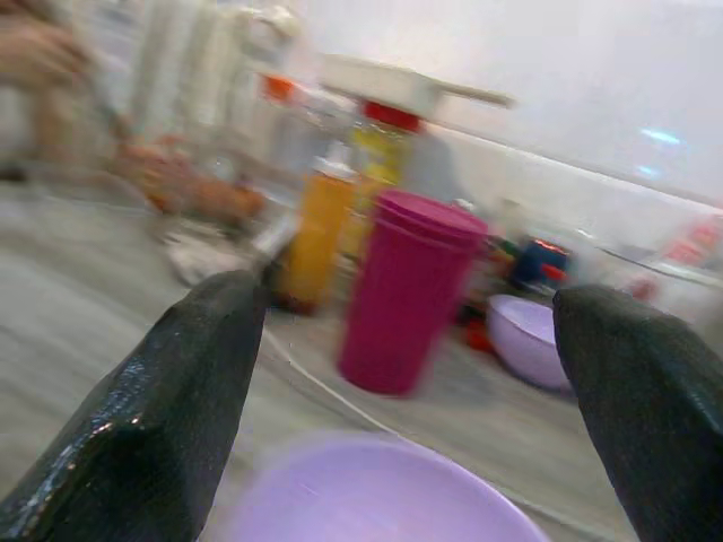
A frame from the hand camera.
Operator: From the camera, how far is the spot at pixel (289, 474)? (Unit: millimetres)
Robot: 203 millimetres
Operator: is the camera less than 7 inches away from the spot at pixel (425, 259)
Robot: no
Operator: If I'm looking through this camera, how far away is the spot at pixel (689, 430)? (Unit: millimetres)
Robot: 62 millimetres
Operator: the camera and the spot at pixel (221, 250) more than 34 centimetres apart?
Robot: yes
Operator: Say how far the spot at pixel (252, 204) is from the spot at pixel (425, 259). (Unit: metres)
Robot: 0.463 metres
